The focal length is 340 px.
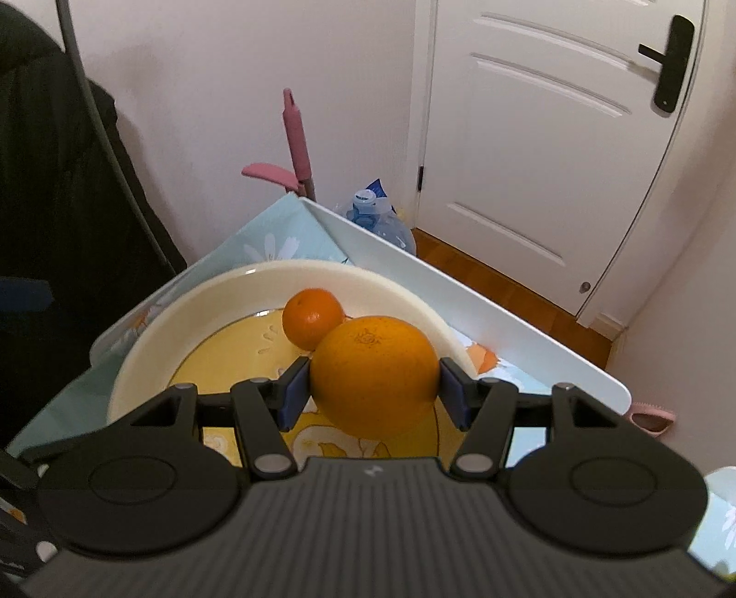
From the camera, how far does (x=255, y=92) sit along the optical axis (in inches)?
25.15

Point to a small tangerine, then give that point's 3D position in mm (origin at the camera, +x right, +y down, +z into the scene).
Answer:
(313,317), at (-32, 19, 190)

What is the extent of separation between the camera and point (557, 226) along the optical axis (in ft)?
3.320

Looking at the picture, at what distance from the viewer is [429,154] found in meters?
1.190

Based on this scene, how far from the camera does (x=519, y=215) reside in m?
1.094

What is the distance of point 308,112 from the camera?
0.790m

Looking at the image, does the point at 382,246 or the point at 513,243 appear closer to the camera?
the point at 382,246

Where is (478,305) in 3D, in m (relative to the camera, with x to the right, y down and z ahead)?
(0.064, 0.013, 0.196)

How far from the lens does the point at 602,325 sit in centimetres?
107.8

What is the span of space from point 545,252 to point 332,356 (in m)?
1.176

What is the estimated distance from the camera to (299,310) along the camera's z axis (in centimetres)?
19.2

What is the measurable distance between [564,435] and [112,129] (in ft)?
1.989

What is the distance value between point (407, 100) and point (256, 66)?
61.7cm

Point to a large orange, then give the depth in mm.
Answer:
(373, 373), 118 mm

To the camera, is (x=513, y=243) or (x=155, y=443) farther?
(x=513, y=243)

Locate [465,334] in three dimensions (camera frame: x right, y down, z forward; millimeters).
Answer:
(62, 33, 216)

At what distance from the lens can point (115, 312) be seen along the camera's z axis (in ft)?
1.358

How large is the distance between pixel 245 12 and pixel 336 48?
28.9cm

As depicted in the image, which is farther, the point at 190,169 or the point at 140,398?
the point at 190,169
